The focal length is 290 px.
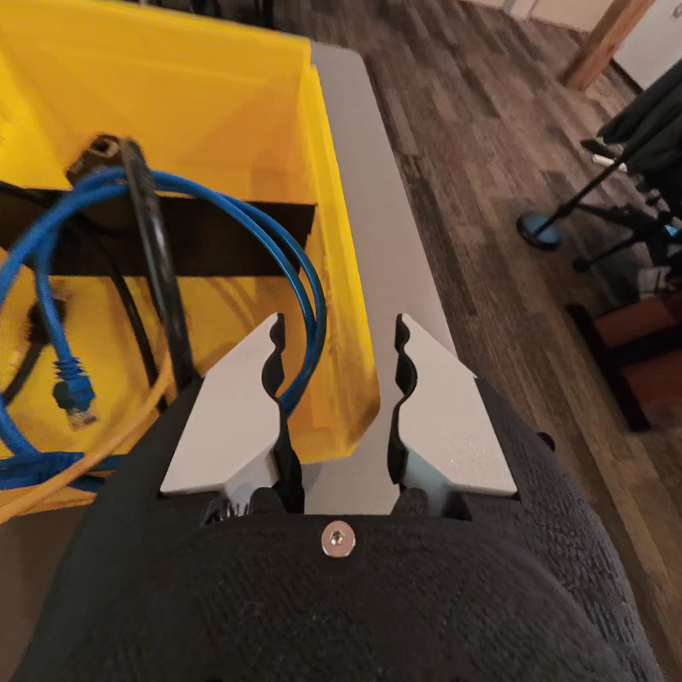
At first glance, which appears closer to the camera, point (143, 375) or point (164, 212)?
point (164, 212)

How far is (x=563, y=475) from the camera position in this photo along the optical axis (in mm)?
64

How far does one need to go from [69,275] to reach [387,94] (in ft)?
7.305

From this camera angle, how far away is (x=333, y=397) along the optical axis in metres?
0.158

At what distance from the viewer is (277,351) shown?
0.105 m

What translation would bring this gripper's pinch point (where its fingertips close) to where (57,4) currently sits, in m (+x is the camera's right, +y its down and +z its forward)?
(-0.179, -0.200, 0.028)

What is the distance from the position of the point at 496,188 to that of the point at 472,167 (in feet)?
0.605

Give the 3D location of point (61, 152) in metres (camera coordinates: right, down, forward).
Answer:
(-0.229, -0.154, 0.234)

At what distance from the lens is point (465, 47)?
2340mm

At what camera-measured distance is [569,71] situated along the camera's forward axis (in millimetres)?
2347

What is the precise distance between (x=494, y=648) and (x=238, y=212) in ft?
0.584

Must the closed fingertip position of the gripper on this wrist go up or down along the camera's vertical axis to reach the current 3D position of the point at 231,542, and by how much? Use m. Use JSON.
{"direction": "down", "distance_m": 0.048}

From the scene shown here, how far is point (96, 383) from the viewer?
0.603ft

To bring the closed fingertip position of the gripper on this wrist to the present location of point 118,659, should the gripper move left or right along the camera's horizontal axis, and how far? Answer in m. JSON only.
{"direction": "left", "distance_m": 0.029}

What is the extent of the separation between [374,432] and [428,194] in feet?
5.059

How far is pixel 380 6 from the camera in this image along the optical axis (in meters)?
2.346

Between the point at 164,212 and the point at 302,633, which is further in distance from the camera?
the point at 164,212

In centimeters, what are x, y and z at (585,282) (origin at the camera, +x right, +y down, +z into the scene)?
(120.5, -28.9, 140.8)

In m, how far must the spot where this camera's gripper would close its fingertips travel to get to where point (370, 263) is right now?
0.138

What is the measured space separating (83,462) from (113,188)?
13.1cm

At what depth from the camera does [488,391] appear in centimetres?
8.7

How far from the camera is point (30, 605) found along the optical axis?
0.458 feet

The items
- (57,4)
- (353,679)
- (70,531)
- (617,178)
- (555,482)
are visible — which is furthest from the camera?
(617,178)

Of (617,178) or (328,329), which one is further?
(617,178)

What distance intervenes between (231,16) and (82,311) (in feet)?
8.595

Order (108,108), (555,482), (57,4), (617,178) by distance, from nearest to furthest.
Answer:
(555,482) < (57,4) < (108,108) < (617,178)

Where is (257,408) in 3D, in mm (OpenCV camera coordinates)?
(-24, 19, 81)
